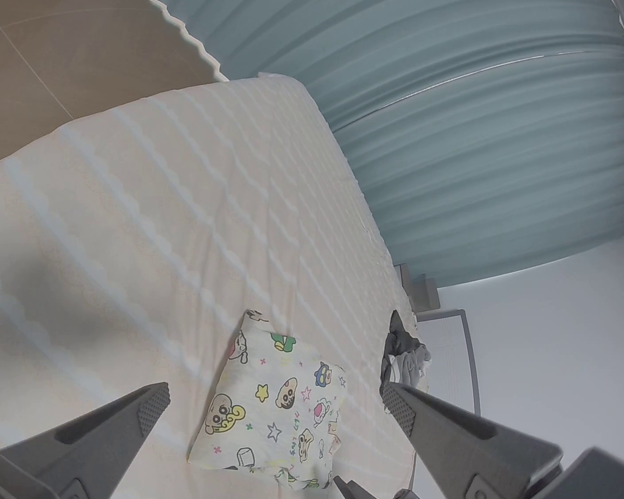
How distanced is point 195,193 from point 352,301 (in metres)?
0.55

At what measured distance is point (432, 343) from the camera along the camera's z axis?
166.2 centimetres

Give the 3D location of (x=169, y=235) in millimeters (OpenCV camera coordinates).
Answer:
(-164, -19, 234)

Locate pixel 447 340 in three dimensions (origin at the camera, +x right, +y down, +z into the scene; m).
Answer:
(1.095, 0.690, 1.625)

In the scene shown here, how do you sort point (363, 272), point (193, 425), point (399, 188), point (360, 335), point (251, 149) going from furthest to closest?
1. point (399, 188)
2. point (363, 272)
3. point (360, 335)
4. point (251, 149)
5. point (193, 425)

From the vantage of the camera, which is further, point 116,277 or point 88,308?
point 116,277

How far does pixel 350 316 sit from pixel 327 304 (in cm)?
14.4

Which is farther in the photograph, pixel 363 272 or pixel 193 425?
pixel 363 272

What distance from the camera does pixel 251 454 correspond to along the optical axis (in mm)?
184

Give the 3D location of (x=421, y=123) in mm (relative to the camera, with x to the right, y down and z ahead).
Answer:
(653, -734, 1217)

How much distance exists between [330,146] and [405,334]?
916mm

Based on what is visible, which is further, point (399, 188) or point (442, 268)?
point (442, 268)

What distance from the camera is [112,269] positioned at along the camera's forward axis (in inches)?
6.52

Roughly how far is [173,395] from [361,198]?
124.6cm

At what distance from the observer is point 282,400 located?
0.26 metres

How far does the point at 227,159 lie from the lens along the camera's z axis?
1.209 feet

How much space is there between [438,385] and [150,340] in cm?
183.3

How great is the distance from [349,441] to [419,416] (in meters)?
0.58

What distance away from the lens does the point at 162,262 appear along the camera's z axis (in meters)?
0.22

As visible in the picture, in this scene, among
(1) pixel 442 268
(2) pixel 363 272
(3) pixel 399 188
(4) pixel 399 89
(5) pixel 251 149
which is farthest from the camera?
(1) pixel 442 268

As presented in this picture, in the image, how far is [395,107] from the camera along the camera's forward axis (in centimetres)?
118.9

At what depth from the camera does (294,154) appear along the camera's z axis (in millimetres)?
624

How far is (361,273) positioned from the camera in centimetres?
84.9
